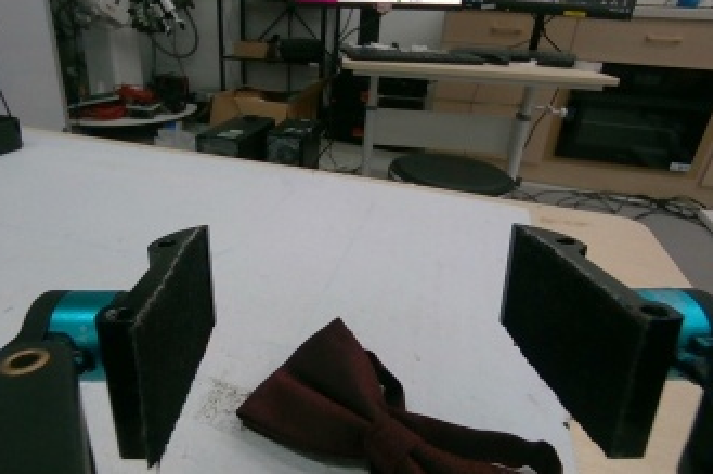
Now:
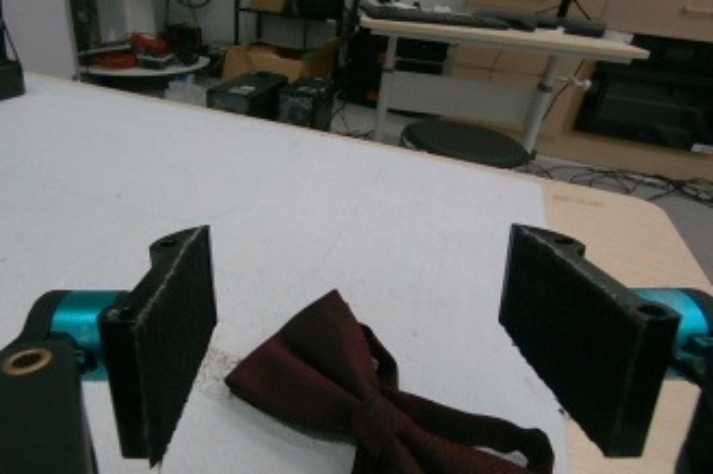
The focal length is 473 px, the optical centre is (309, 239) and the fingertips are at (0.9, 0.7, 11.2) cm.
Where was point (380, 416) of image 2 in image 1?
[391, 437]
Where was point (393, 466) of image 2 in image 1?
out of view
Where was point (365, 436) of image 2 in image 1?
[377, 457]
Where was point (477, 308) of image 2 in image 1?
[476, 330]
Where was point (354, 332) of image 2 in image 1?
[359, 357]
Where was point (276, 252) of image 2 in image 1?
[277, 286]
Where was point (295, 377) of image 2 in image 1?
[305, 405]
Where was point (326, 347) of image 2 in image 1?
[333, 373]
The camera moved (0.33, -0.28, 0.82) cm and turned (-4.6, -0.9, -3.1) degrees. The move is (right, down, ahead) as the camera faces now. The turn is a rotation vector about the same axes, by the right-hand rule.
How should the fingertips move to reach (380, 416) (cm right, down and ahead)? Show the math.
Same point in image 1: (391, 437)
Lens distortion: small
With the camera's turn undone = (391, 437) rotated by (4.6, 0.9, 3.1) degrees = (387, 398)
Parallax in y = 398 - 416 = -18 px
Pixels from centre = 398 - 239 = 159 px
Depth = (focal length * move down - pixels from centre * move ahead) / parallax = (473 * (-0.28) - 159 * 0.82) / (-18) = (-132.44 - 130.38) / (-18) = -262.82 / (-18) = 14.6 cm
Right of the camera = (x - centre x) * depth / focal length = (380 - 309) * 14.6 / 473 = 2.2 cm
Down from the camera = (y - centre y) * depth / focal length = (416 - 239) * 14.6 / 473 = 5.5 cm
From the fingertips = (right, down, depth) - fingertips = (2.2, 5.5, 14.6) - (0.9, 0.7, 11.2) = (1.3, 4.8, 3.4) cm
Is that point where the fingertips would close? no
